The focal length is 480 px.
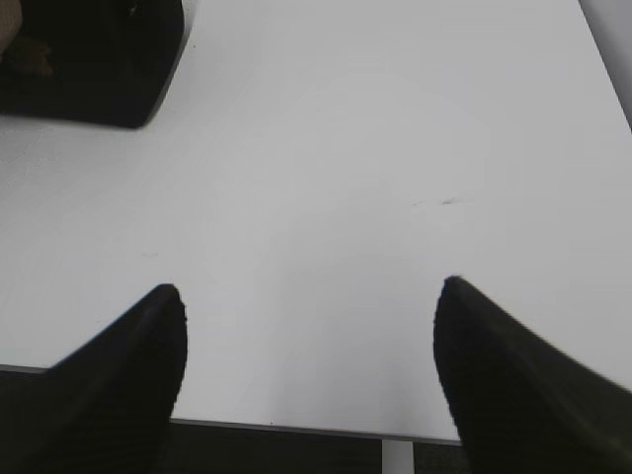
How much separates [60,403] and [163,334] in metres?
0.032

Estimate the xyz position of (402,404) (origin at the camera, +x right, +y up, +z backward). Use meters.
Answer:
(0.054, -0.119, -0.314)

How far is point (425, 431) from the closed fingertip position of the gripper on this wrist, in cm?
22.2

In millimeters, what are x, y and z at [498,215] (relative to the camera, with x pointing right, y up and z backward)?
(146, 3, -395)

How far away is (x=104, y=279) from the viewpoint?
0.366 meters

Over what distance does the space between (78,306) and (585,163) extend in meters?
0.427

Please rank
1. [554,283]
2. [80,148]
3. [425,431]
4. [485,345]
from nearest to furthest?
[485,345], [425,431], [554,283], [80,148]

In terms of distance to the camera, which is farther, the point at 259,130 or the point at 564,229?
the point at 259,130

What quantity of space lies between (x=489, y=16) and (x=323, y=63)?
200 millimetres

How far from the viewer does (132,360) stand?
8.8 centimetres

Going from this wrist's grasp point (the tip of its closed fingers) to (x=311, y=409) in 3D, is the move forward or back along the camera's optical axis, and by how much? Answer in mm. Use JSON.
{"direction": "forward", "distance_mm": 192}

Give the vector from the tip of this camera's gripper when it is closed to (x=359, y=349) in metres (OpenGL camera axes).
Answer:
(0.030, -0.064, -0.213)

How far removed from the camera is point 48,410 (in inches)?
2.72

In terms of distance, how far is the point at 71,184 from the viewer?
416 millimetres

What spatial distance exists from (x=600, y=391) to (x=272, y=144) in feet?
1.272

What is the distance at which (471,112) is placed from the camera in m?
0.460

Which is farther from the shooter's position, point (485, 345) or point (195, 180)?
point (195, 180)

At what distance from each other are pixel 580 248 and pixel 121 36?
1.322 ft

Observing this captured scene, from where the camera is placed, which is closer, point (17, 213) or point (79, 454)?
point (79, 454)

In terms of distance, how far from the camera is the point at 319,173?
1.382 feet

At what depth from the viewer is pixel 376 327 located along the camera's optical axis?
34.3cm

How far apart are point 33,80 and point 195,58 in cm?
15.2

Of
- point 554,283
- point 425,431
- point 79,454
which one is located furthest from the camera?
point 554,283

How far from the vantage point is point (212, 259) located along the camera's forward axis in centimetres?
37.5

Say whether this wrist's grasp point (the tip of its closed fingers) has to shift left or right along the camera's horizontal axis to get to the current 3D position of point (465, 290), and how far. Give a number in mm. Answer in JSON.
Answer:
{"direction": "right", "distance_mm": 35}

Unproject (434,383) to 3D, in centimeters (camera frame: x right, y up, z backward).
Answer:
(7.6, -10.8, -32.1)

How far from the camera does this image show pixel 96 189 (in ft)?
1.356
